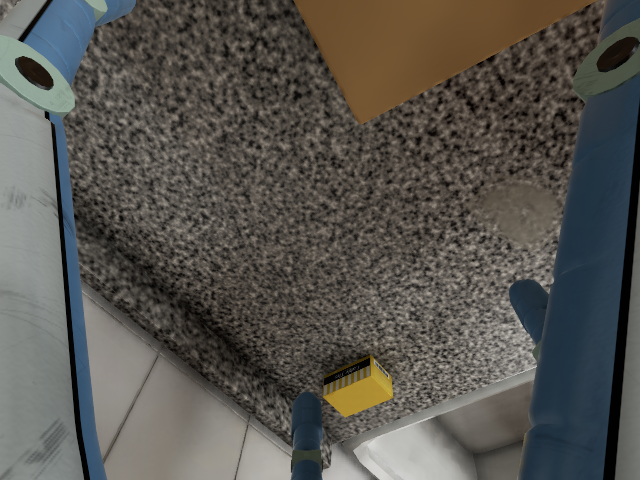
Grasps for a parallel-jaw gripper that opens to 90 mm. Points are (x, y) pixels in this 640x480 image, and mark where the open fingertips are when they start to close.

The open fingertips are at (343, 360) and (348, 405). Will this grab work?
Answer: Yes

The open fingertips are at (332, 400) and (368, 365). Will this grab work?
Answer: No

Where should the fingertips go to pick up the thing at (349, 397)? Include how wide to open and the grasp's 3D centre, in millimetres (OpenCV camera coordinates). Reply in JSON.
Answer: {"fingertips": [[322, 385], [371, 354]], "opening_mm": 90, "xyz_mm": [34, 168, 556]}

